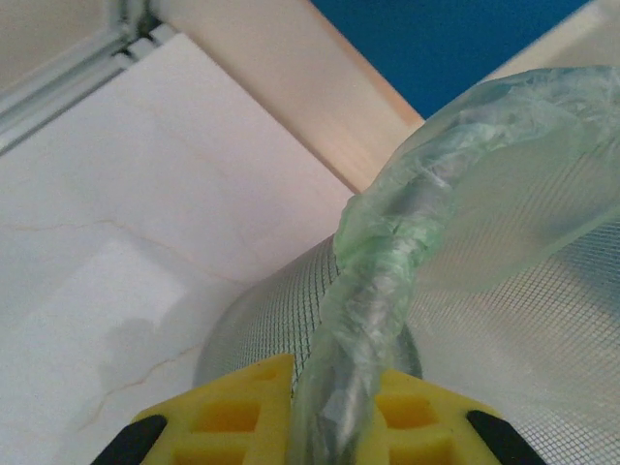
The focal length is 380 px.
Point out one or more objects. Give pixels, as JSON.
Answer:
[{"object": "mesh wall", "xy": [281, 300]}]

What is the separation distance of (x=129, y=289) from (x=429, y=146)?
0.922 feet

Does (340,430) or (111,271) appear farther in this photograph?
(111,271)

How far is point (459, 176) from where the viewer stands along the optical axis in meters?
0.09

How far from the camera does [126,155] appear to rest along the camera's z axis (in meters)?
0.32

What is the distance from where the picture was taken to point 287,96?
368 mm

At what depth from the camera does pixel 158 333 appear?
301mm

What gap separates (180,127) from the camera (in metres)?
0.35

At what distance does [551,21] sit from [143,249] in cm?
31.6

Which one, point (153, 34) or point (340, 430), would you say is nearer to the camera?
point (340, 430)

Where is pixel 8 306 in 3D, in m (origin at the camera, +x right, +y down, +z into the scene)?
(-0.214, 0.053, 0.266)

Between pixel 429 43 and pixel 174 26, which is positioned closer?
pixel 429 43

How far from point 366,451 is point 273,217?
0.32 meters

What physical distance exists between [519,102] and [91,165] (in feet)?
1.04

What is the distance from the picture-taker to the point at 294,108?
0.38 meters

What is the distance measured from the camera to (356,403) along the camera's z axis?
0.06 m

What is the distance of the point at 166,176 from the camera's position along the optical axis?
0.33 metres

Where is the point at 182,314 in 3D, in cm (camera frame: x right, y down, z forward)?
(-10.5, 6.8, 31.2)
